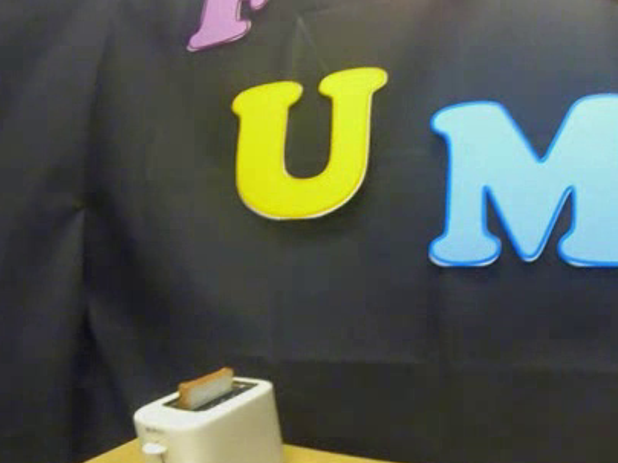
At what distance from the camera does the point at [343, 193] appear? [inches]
The camera is 32.4 in from the point at [343, 193].
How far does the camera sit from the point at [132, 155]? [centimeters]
103.5 cm or so.
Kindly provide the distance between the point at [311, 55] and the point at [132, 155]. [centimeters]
Somewhere around 43.6 cm.
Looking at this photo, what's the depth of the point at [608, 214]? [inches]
The camera is 24.2 in from the point at [608, 214].
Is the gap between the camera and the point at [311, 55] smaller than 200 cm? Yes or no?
Yes.
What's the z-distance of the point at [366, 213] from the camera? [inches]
The depth is 31.5 in.
